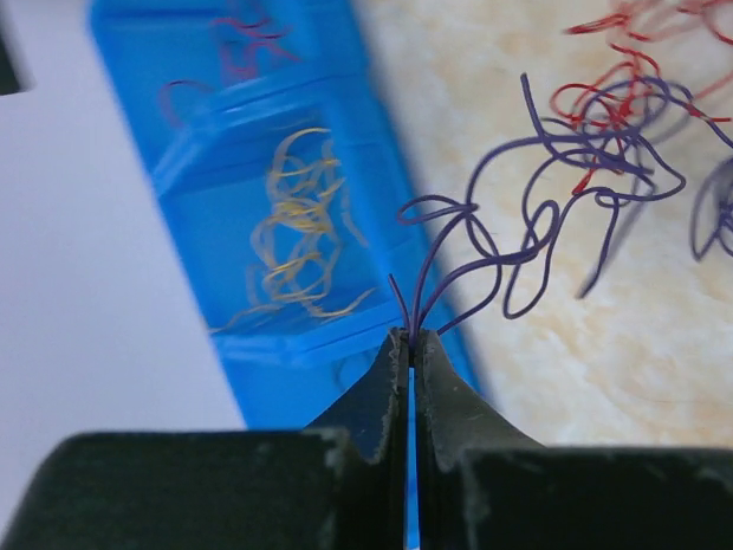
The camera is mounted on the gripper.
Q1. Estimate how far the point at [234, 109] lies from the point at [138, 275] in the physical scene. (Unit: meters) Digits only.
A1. 0.424

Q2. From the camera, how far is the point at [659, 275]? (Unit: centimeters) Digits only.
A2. 23.5

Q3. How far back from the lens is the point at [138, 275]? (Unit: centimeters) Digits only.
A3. 66.5

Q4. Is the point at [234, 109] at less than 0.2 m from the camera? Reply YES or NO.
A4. NO

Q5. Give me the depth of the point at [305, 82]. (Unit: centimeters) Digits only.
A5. 30.8

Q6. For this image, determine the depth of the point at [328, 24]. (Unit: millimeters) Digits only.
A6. 314

